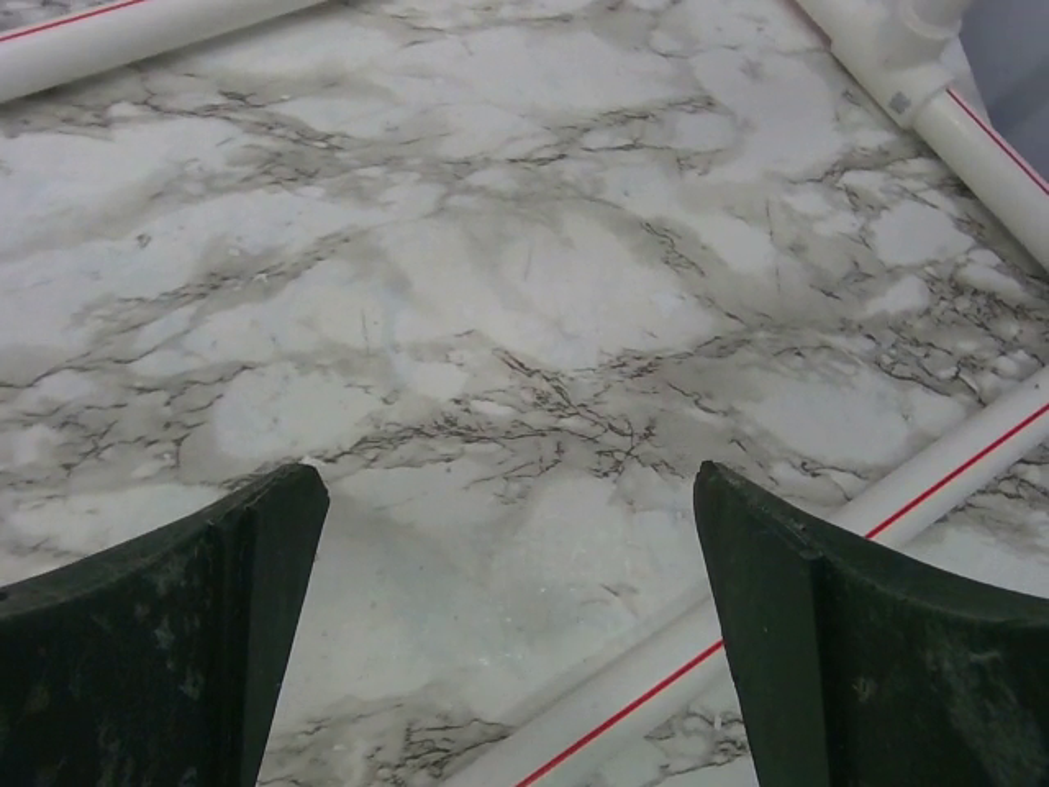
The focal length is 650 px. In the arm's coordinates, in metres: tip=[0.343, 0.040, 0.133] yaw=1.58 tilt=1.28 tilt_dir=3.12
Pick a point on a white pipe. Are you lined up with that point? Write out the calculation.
White pipe: at (613, 709)
Going straight down, the gripper lands at: (490, 563)
Error right in the image ≈ 0.045 m
Error up in the image ≈ -0.053 m
Image right, in the arm's axes = (cos(yaw), sin(yaw)) = (cos(1.58), sin(1.58)) = (-0.009, 1.000)
Image up, in the arm's axes = (-sin(yaw), cos(yaw)) = (-1.000, -0.009)
Move = error right × image right + error up × image up = 0.045 × (-0.009, 1.000) + (-0.053) × (-1.000, -0.009) = (0.053, 0.045) m
Target = tip + move = (0.343, 0.040) + (0.053, 0.045) = (0.396, 0.085) m
Length of the move = √(0.053² + 0.045²) = 0.070 m
Lined up (within 0.02 m)? 0.070 ≥ 0.02, so no
